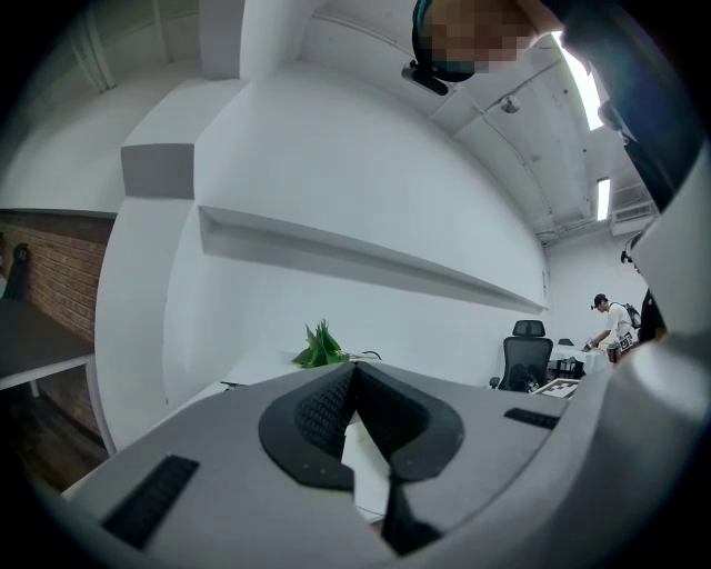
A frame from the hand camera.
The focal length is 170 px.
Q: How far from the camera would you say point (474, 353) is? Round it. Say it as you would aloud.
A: one hundred twenty-six centimetres
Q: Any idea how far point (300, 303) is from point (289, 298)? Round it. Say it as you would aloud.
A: six centimetres
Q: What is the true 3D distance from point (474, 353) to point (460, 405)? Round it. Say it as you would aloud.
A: one hundred sixty-nine centimetres
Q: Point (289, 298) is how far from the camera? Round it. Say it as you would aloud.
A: seventy-three centimetres
